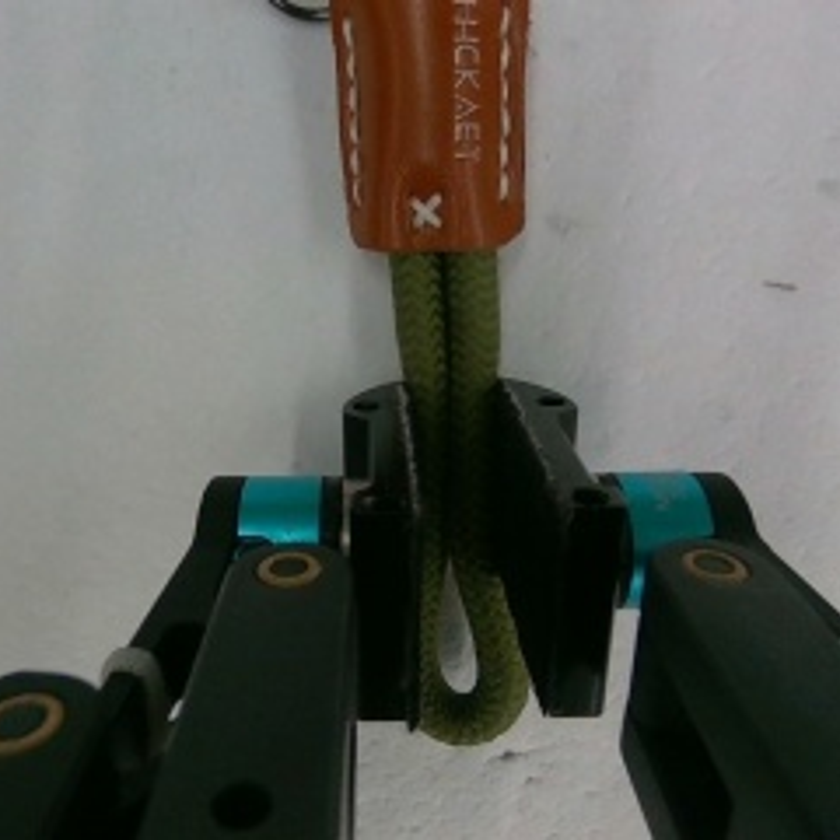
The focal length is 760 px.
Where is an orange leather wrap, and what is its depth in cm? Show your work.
Pixel: (428, 50)
Edge pixels: (341, 126), (523, 126)
Apparent size = 523 - 341 = 182 px
Physical size ~ 2.2 cm
Distance = focal length * physical size / apparent size = 760 * 2.2 / 182 = 9.2 cm
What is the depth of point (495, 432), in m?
0.090
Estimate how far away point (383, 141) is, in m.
0.090
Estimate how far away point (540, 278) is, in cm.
10.5
